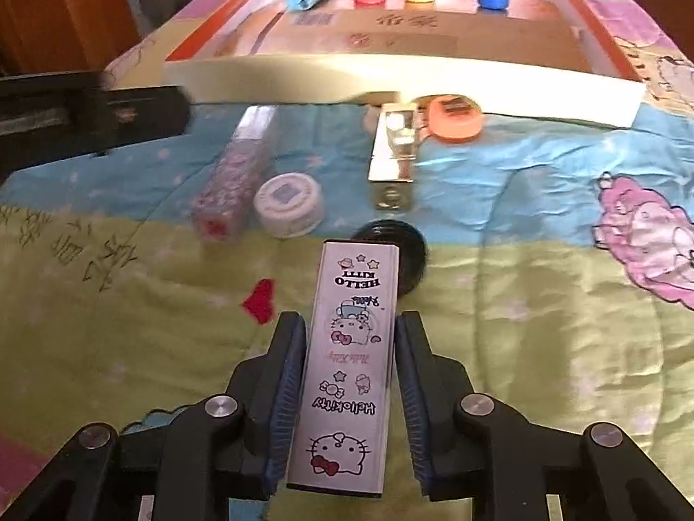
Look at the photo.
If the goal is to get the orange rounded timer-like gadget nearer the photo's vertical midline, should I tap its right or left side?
right
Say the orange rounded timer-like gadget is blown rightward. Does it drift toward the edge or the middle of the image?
the edge
